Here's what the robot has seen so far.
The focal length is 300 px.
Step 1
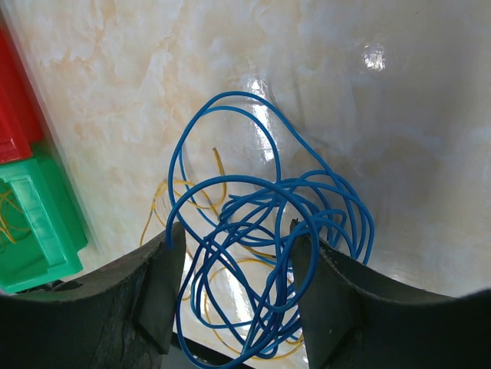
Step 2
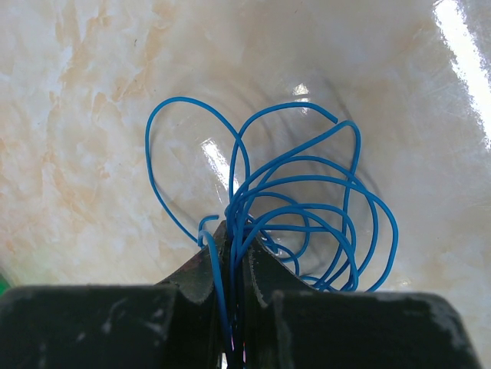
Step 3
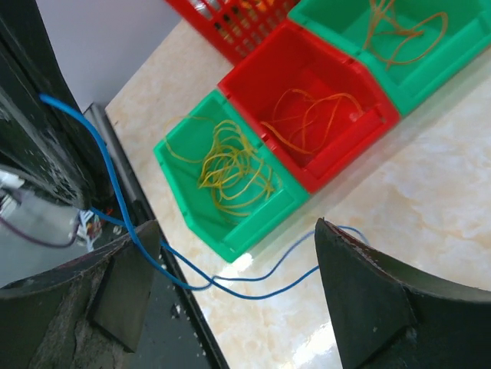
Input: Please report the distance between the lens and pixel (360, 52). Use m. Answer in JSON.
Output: {"result_m": 0.29}
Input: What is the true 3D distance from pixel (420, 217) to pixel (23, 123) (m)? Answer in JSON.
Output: {"result_m": 0.31}
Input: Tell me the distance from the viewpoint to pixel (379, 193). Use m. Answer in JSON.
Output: {"result_m": 0.31}
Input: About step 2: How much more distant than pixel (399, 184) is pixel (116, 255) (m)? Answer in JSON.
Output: {"result_m": 0.09}
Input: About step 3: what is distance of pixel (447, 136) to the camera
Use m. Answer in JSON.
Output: {"result_m": 0.30}
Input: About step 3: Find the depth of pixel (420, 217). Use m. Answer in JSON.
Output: {"result_m": 0.29}
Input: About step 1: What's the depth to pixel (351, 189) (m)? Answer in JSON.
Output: {"result_m": 0.13}
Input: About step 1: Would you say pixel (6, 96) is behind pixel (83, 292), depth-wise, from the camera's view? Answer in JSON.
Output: {"result": true}
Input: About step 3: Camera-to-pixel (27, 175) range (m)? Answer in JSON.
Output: {"result_m": 0.11}
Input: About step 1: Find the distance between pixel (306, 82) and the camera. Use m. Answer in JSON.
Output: {"result_m": 0.13}
